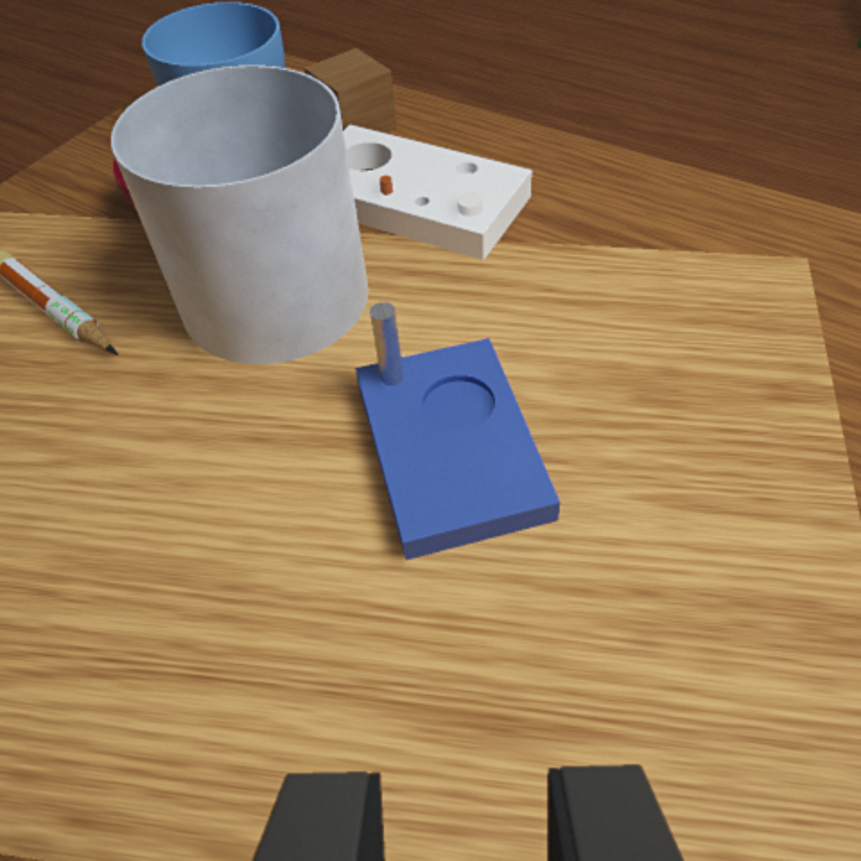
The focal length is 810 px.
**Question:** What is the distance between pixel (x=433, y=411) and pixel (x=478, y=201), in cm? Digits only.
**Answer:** 16.7

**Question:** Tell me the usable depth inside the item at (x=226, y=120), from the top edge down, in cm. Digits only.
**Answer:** 11.7

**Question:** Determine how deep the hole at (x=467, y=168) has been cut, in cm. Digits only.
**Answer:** 0.9

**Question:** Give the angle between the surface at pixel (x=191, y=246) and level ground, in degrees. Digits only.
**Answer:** 90

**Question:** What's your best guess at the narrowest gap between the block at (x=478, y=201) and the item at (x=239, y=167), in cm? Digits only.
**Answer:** 2.9

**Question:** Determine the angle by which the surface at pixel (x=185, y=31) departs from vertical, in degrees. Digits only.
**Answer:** 3

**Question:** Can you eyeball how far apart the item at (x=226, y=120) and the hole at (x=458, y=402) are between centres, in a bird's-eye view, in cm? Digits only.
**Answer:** 15.8

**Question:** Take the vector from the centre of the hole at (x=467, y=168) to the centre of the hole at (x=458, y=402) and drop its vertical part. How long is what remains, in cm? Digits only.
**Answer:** 21.1

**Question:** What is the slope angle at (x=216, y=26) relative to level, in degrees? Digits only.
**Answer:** 87

